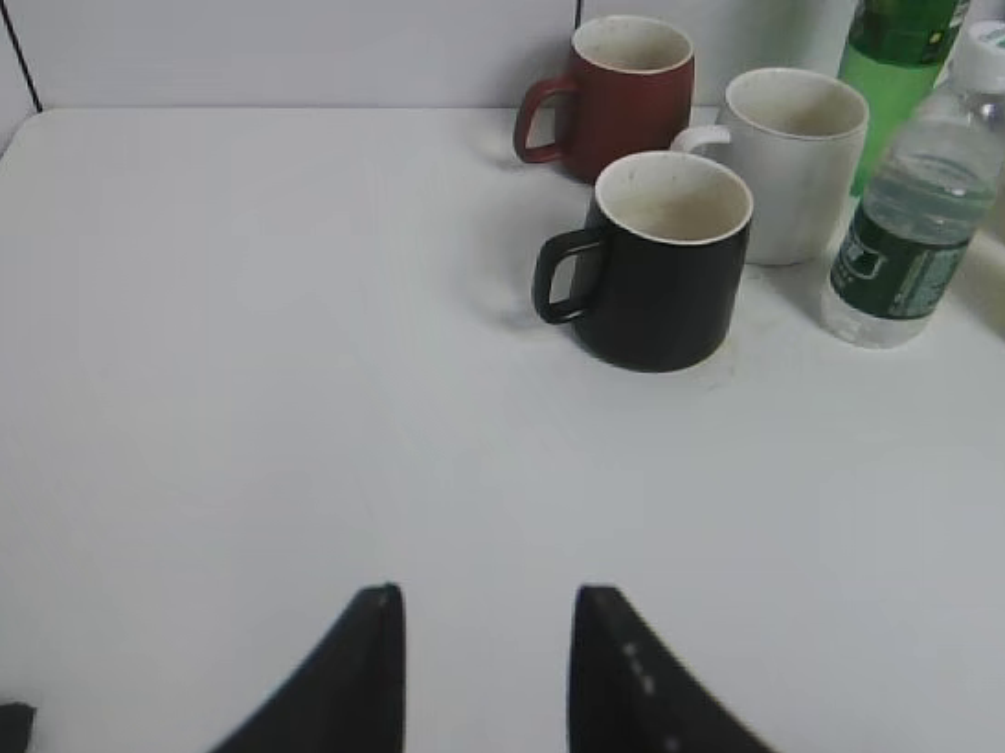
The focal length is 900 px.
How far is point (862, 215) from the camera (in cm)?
47.5
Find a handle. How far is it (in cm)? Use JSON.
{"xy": [542, 90], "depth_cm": 57.2}
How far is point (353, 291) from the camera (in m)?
0.53
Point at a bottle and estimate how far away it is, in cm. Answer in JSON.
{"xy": [934, 184], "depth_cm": 43.9}
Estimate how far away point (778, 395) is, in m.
0.48
